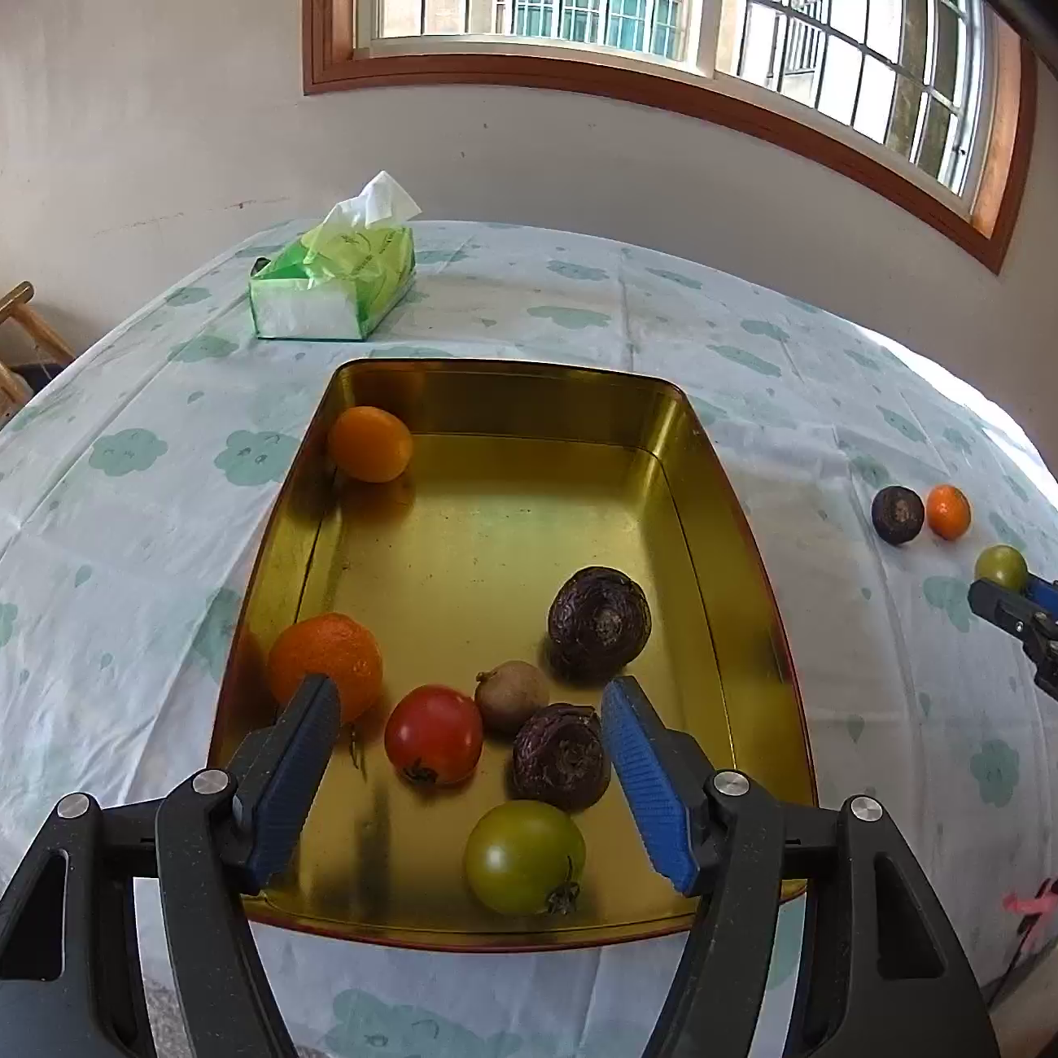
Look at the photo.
- The gold tin at column 735, row 522 and the green tomato at column 526, row 857: which one is nearer to the camera?
(A) the green tomato (B) the gold tin
- A
- How wide must the gripper open to fit around the red tomato at column 434, row 735?
(A) 3 cm (B) 6 cm
- A
- Distance of the green tissue box at column 336, row 286 from the lens?
(A) 16 cm (B) 30 cm (C) 59 cm
- B
- What's the z-distance of the red tomato at column 434, row 735 from the camera?
(A) 66 cm (B) 31 cm (C) 142 cm (D) 14 cm
- D
